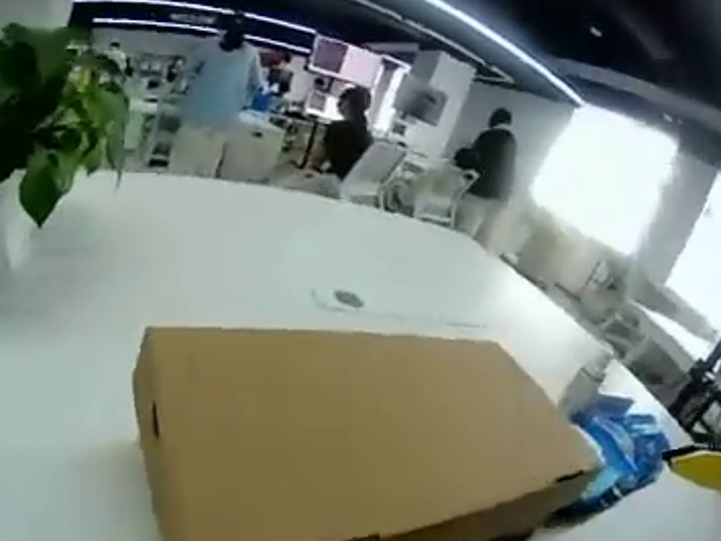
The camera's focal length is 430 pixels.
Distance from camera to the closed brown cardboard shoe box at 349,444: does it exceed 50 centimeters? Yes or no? no
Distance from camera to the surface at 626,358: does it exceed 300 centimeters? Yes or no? no
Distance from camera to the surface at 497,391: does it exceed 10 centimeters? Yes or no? yes
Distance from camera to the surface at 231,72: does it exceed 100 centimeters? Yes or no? yes
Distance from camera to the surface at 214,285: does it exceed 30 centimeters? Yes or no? yes
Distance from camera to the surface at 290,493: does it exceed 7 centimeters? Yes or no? yes
